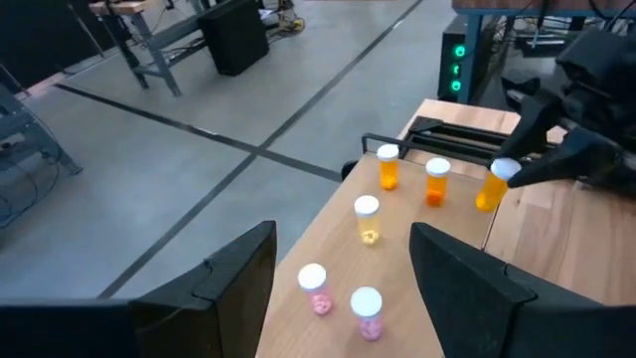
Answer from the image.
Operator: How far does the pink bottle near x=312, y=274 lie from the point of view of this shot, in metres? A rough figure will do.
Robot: 0.30 meters
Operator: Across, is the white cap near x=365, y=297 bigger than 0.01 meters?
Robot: Yes
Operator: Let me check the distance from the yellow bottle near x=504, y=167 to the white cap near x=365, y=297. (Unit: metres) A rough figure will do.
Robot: 0.18 meters
